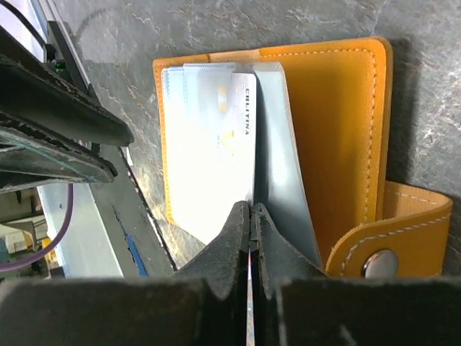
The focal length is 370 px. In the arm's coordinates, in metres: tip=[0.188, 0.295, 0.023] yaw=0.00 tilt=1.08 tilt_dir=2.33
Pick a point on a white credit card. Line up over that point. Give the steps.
White credit card: at (209, 100)
Going straight down, the gripper lands at: (277, 204)
Offset right in the picture ≈ -0.031 m
Offset up in the picture ≈ 0.044 m
Picture right, in the arm's axes = (cos(yaw), sin(yaw)) = (cos(0.00), sin(0.00)) = (1.000, 0.000)
Picture up, in the arm's axes = (-sin(yaw), cos(yaw)) = (0.000, 1.000)
Move = offset right · picture right + offset up · picture up = -0.031 · (1.000, 0.000) + 0.044 · (0.000, 1.000) = (-0.031, 0.044) m
Target = tip + move = (0.188, 0.295) + (-0.031, 0.044) = (0.157, 0.339) m
Length of the move = √((-0.031)² + 0.044²) = 0.054 m
Already lined up (within 0.02 m)? 0.054 ≥ 0.02, so no
